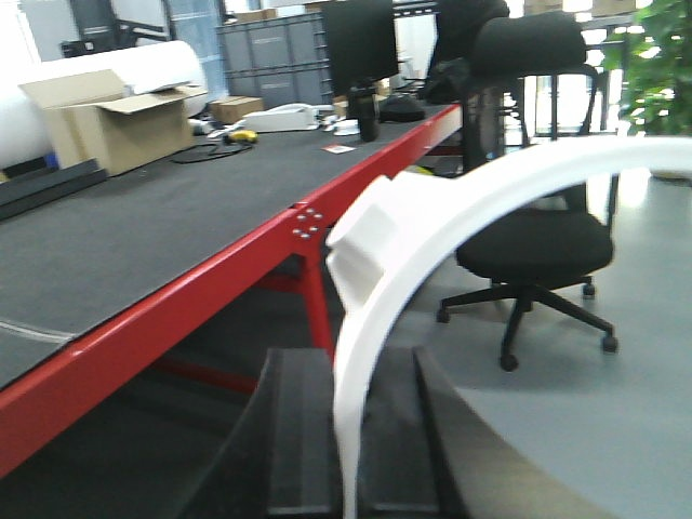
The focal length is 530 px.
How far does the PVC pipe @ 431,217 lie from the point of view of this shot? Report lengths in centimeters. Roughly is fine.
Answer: 10 centimeters.
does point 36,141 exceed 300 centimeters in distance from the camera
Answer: No.
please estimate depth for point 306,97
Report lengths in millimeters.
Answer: 2437 millimeters.
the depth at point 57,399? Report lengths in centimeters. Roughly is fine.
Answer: 80 centimeters.
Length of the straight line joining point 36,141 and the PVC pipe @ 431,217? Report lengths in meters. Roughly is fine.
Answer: 1.99 meters.
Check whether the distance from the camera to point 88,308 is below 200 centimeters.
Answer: Yes.
